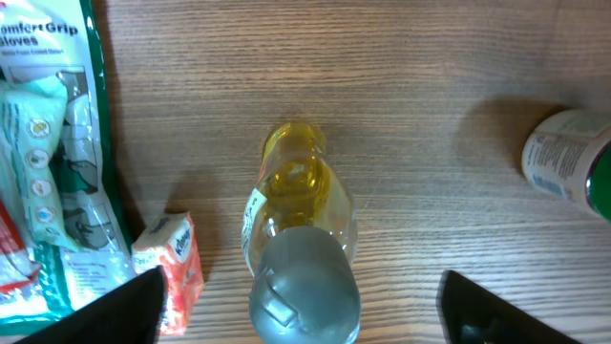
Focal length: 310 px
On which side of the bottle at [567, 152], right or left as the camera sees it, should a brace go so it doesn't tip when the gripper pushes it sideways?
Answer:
Right.
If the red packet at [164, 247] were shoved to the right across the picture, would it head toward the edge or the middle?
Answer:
The middle.
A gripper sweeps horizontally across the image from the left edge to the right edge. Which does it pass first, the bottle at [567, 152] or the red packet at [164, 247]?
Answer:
The red packet.
